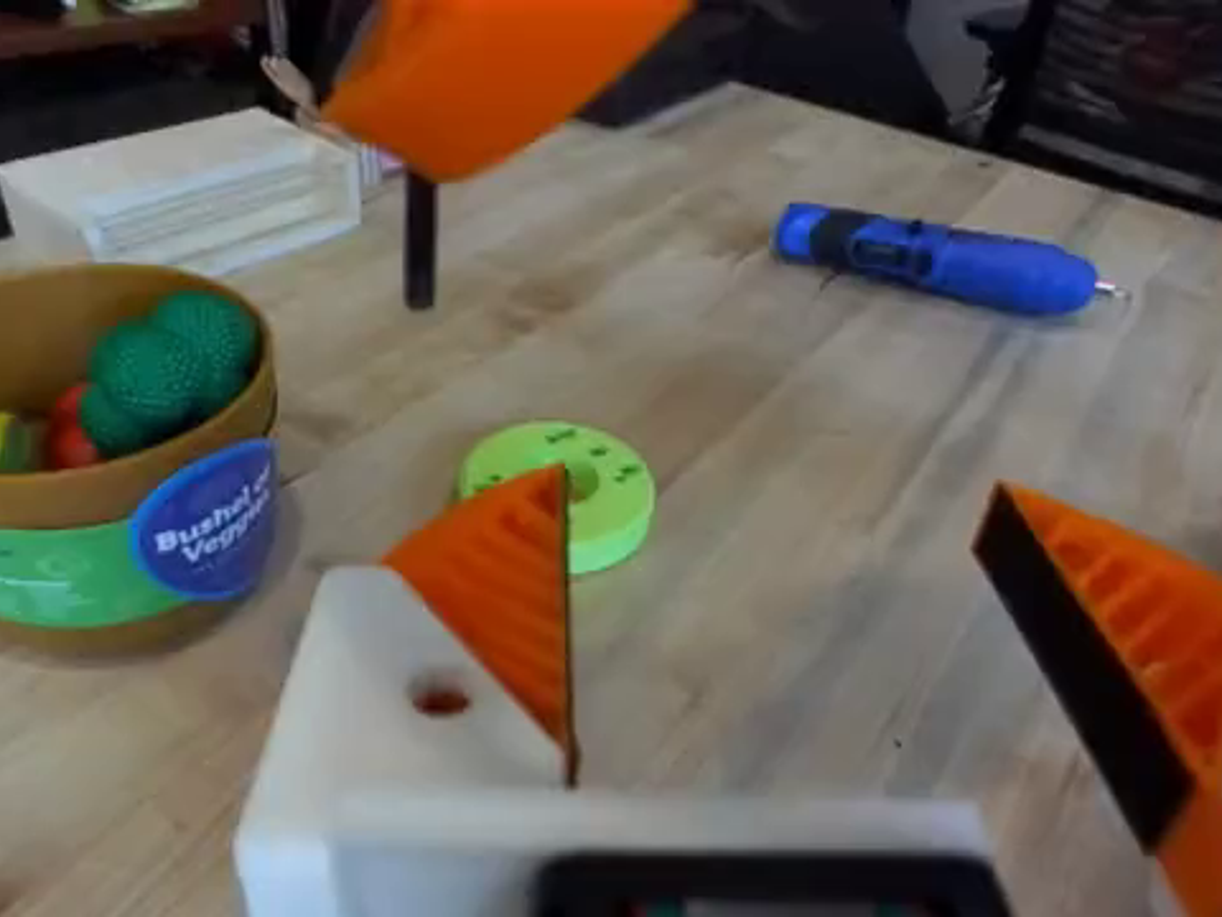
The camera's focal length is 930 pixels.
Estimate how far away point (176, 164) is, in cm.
59.4
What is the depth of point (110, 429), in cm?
33.3
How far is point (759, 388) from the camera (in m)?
0.534
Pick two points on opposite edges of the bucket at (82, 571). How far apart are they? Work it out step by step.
Physical size ≈ 15.7 cm
Edges: (54, 271), (63, 653)
Size in pixels = √((63 − 54)² + (653 − 271)²) = 382 px
